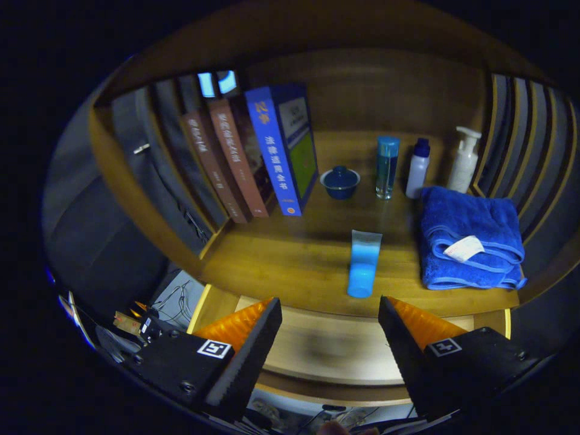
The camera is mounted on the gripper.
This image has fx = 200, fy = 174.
Let me know the depth of the small dark blue lidded cup @ (339, 182). Report lengths in cm.
35cm

Can you tell if the blue bottle @ (388, 167) is more than 16cm away from the camera? (Y/N)
Y

Could you check if the blue squeeze tube @ (364, 264) is closer to the camera than 50cm? (Y/N)
Y

depth from camera for the pulled-out wooden drawer @ (333, 353)
Report lengths in cm.
27cm

Quick check: how far is the white pump bottle @ (463, 160) from the point at (336, 234) (cm)?
28cm

Compare the depth of the folded blue towel @ (470, 238) and the white pump bottle @ (463, 160); which is closer to the camera?
the folded blue towel

How far is the point at (362, 218) from me, looking through this camera (cm)?
34cm

